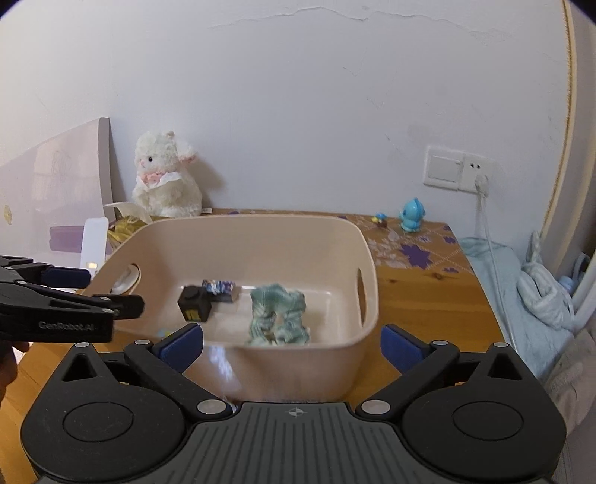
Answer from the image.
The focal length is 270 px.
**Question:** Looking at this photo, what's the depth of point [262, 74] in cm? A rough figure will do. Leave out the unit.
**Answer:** 47

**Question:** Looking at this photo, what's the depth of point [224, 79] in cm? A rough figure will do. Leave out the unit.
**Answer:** 48

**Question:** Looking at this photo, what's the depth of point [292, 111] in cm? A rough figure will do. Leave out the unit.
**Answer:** 51

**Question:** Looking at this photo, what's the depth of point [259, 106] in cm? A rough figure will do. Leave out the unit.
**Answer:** 51

